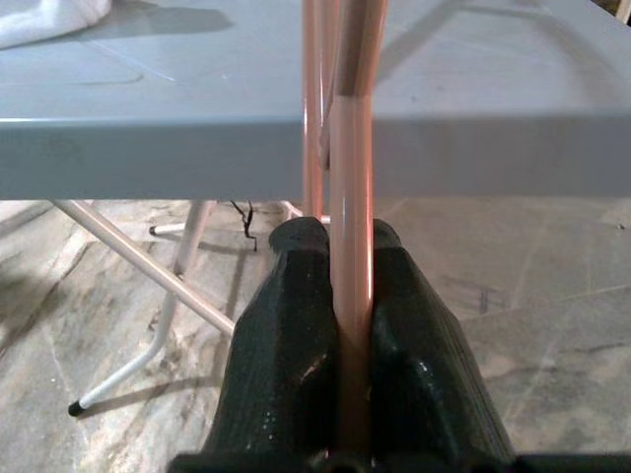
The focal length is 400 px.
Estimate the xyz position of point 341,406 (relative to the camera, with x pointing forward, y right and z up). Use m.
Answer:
(0.062, 0.004, -0.027)

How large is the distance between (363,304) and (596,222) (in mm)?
1301

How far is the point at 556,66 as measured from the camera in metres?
0.19

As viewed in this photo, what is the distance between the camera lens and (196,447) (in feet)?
2.46

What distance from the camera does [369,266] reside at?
0.209 feet

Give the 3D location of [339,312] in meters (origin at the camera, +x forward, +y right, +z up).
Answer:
(0.062, 0.004, -0.012)

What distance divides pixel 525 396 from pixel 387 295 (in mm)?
888

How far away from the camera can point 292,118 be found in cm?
16.1

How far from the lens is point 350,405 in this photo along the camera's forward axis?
0.06 metres

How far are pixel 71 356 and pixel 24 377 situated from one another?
95 millimetres

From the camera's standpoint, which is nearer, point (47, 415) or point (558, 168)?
point (558, 168)

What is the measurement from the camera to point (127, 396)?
0.82 m

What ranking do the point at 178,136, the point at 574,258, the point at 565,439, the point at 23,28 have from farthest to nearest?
the point at 574,258 > the point at 565,439 > the point at 23,28 > the point at 178,136

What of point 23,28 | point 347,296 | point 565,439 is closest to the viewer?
point 347,296

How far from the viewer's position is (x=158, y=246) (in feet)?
3.69

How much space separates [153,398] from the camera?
32.20 inches

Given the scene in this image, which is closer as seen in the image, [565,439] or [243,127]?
[243,127]

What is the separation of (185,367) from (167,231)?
0.41 m

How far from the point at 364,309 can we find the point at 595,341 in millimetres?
1024

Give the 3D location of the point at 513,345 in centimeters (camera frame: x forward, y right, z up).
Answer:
(86.4, 42.6, -24.2)

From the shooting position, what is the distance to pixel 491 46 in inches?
8.08

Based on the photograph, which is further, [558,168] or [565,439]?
[565,439]

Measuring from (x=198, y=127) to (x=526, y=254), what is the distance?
1058 millimetres
